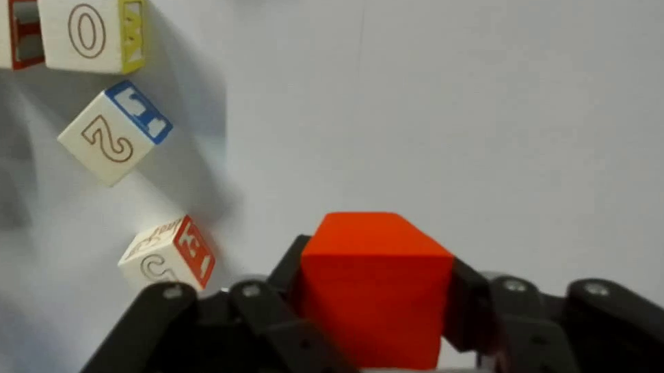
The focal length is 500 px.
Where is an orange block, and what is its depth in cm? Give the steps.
Pixel: (370, 292)
Edge pixels: (301, 278), (445, 301)
Span in the image = √((445 − 301)² + (301 − 278)²) = 146 px
True span ≈ 4.1 cm
Depth = focal length × true span ÷ span in the image = 500 × 4.1 ÷ 146 = 14.0 cm
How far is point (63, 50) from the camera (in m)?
0.195
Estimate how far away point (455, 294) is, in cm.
15.1
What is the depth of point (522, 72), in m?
0.213
